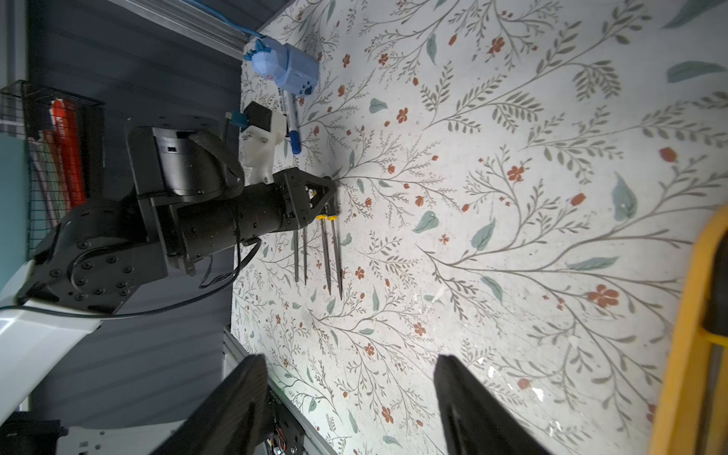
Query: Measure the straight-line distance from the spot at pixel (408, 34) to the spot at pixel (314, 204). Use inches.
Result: About 9.0 inches.
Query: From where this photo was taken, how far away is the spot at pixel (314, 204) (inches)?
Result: About 13.7 inches.
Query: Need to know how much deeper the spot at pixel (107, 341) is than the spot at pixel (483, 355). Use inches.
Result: About 12.7 inches.
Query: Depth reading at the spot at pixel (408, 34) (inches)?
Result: About 12.1 inches.
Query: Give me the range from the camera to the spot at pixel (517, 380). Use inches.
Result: About 8.9 inches.
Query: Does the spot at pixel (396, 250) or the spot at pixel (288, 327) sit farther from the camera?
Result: The spot at pixel (288, 327).
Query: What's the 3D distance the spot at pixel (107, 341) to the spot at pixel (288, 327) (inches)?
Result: About 17.0 inches.
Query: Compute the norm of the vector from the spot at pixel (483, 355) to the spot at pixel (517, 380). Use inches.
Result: About 1.2 inches.
